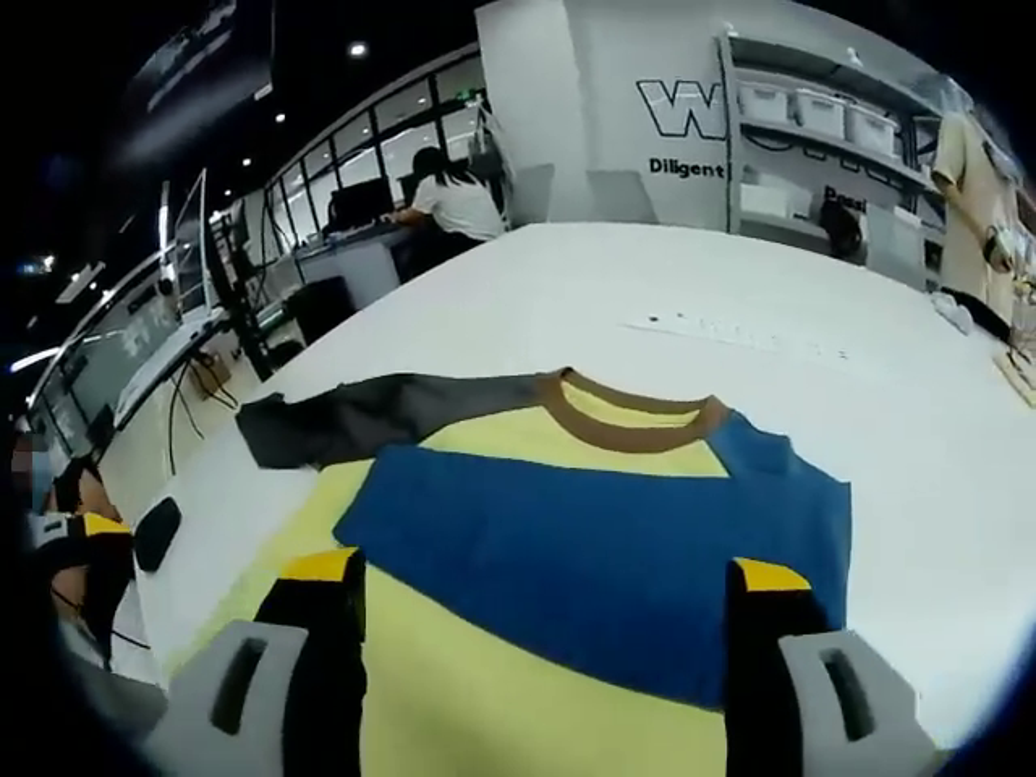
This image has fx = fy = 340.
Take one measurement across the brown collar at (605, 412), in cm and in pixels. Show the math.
Physical size ≈ 12.5 cm
Opposite edges: (540, 399), (709, 433)
Apparent size = √((709 - 540)² + (433 - 399)²) = 172 px
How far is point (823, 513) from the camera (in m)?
0.144
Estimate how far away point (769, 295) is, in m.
0.389
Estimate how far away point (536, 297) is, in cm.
44.4
